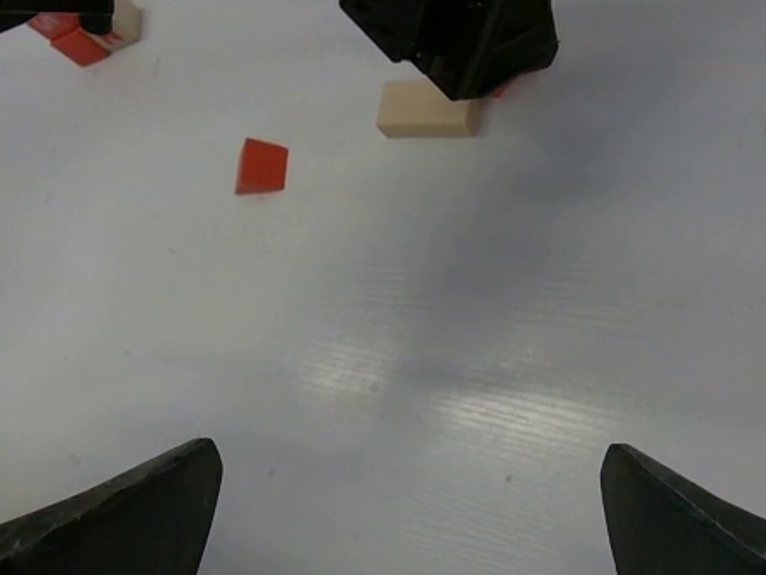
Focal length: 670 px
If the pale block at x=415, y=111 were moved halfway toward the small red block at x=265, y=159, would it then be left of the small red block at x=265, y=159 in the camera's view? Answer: no
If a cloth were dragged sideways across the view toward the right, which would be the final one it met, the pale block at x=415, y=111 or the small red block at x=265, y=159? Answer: the pale block
